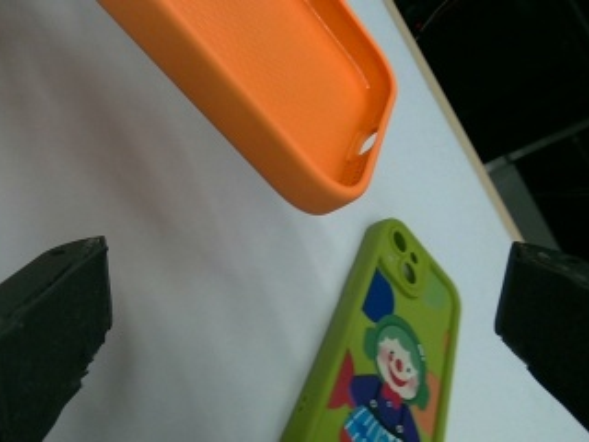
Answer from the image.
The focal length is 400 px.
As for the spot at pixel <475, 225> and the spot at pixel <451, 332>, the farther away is the spot at pixel <475, 225>.
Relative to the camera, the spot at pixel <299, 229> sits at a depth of 7.7 inches.
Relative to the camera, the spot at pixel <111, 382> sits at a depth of 4.6 inches.
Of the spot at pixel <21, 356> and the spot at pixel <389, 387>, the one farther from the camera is the spot at pixel <389, 387>.
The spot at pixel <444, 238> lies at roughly 11.5 inches from the camera.
